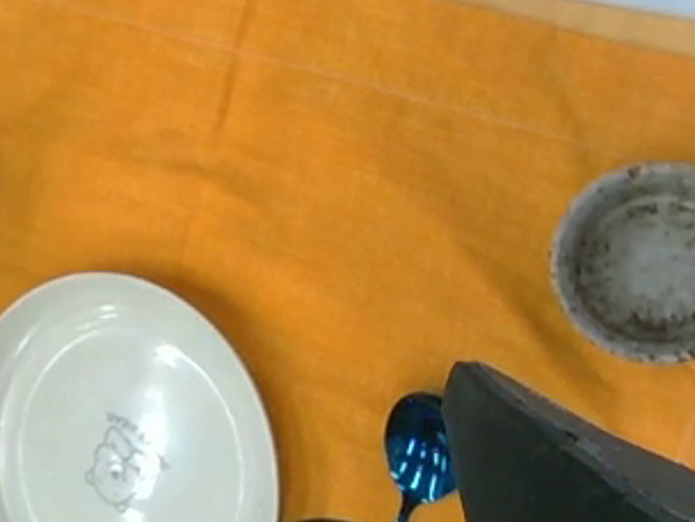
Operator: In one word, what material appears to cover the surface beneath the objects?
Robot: Fabric
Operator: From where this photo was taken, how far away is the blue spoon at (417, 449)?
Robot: 15.2 in
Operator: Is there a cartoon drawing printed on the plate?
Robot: Yes, there is.
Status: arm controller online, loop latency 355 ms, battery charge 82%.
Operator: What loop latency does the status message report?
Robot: 355 ms
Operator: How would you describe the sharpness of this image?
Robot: The image is somewhat soft and lacks fine detail.
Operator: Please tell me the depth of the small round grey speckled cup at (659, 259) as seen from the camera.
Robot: 14.6 in
